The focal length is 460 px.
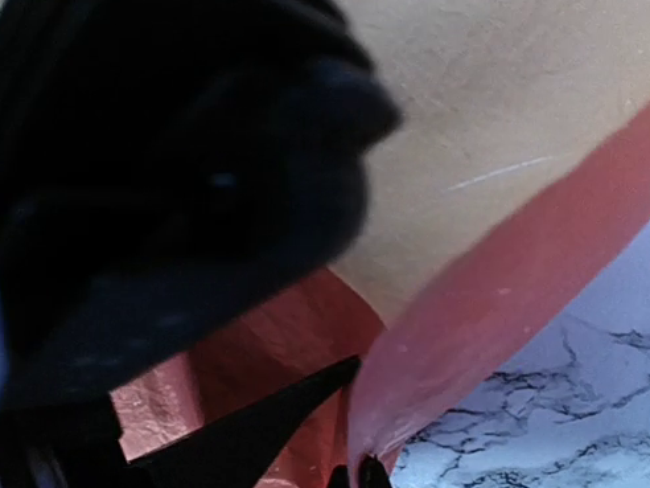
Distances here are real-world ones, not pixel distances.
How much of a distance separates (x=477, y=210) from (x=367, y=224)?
38 millimetres

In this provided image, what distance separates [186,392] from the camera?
163 millimetres

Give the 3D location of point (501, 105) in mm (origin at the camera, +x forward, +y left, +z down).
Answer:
(146, -61, -49)

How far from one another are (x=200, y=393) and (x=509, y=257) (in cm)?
12.0

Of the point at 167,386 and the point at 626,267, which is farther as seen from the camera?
the point at 167,386

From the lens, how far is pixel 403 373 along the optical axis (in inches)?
5.66

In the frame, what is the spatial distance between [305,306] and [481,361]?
0.203ft

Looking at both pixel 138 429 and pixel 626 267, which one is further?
pixel 138 429

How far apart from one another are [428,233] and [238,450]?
93 millimetres

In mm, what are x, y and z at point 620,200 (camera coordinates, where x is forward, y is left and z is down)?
(131, -99, -15)

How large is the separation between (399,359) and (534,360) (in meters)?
0.045

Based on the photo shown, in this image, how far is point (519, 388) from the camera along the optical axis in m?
0.135

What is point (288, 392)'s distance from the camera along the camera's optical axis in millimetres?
108

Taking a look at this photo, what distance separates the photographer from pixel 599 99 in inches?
5.36

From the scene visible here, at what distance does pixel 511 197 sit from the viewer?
0.142 metres

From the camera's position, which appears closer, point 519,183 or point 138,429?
point 519,183

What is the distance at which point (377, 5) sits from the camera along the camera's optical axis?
0.529ft

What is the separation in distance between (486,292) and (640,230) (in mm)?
60

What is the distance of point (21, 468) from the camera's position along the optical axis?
0.211ft

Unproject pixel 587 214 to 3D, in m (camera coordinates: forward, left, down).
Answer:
(0.133, -0.086, -0.010)

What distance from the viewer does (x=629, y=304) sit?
5.03 inches
